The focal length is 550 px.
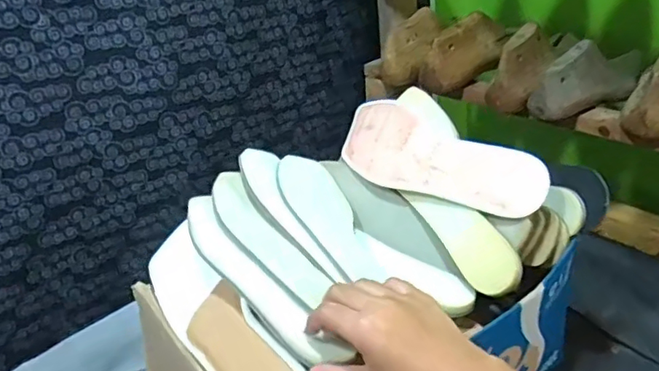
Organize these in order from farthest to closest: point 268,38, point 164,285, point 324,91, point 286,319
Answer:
point 324,91, point 268,38, point 164,285, point 286,319

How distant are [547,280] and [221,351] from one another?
0.979 ft

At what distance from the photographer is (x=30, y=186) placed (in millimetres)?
660

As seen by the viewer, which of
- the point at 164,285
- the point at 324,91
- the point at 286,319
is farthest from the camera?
the point at 324,91

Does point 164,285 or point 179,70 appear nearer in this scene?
point 164,285

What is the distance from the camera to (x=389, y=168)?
1.910ft

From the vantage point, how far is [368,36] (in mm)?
945

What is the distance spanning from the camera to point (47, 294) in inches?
28.28

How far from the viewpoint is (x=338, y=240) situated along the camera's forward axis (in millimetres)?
534

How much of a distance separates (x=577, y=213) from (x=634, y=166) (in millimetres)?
588

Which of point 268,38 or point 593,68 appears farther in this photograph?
point 268,38

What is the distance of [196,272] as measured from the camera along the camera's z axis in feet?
1.698

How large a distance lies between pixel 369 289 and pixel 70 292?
0.521 m

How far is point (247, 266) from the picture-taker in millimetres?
479

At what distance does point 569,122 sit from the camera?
2.133 feet

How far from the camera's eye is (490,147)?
1.692 ft

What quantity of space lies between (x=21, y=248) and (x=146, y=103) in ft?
0.773

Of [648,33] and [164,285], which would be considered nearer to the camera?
[164,285]

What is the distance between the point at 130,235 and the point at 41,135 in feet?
0.617

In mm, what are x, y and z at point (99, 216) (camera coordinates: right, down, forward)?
(-307, 41, 732)

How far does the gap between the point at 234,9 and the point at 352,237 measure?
0.397m

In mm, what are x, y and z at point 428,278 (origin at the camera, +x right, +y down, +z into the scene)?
(93, 87, 513)

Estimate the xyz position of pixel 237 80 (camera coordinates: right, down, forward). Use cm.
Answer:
(-13.5, -15.3, 79.8)
